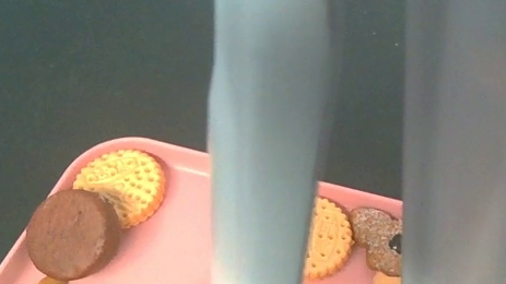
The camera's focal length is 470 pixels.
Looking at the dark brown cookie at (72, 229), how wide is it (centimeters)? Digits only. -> 4.4
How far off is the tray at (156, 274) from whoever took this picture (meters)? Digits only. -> 0.238
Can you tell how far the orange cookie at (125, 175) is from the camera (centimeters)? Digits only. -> 25.7
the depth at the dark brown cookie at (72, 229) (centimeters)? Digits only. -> 22.4
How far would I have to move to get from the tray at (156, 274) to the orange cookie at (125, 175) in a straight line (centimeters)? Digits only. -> 5.9
